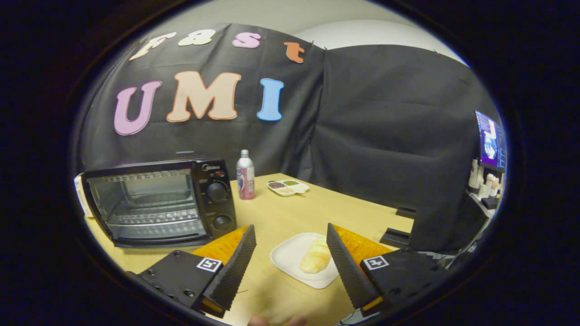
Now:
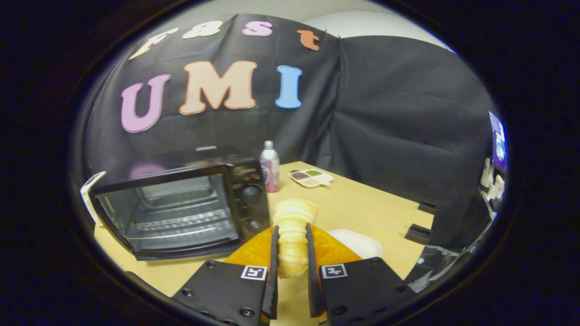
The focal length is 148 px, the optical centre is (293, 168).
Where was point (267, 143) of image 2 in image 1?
[243, 151]
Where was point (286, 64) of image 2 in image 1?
[269, 77]
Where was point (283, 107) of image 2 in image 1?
[264, 119]
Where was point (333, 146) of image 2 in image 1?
[314, 159]
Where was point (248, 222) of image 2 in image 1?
[214, 217]
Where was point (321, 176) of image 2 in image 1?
[297, 185]
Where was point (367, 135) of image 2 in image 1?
[347, 146]
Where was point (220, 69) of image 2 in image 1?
[207, 80]
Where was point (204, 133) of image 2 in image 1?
[187, 141]
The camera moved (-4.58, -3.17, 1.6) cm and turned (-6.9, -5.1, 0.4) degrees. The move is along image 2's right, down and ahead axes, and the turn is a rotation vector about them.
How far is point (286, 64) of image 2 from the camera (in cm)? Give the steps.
In image 1: (269, 77)
Lens distortion: too large to triangulate
Depth ≈ 64.7 cm
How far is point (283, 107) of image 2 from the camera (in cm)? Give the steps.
In image 1: (264, 119)
Lens distortion: too large to triangulate
Depth ≈ 74.7 cm
